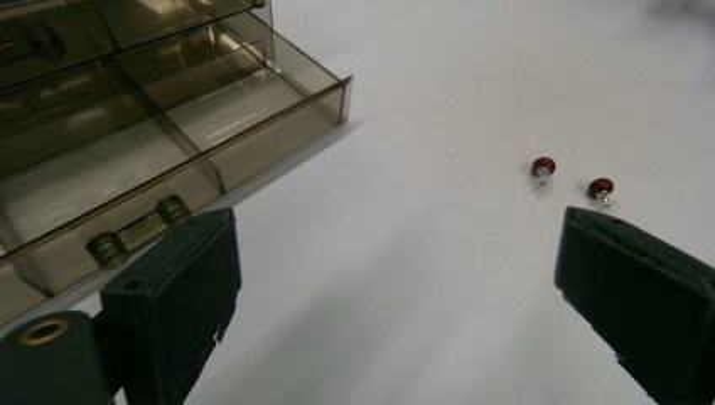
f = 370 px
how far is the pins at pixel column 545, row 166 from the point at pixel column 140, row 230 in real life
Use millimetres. Around 188 millimeters
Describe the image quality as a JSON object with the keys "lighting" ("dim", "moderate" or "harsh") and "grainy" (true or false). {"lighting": "moderate", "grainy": true}
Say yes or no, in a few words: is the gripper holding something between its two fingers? No, nothing is gripped.
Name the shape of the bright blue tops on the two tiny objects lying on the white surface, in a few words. They're rounded, but dark red, not blue.
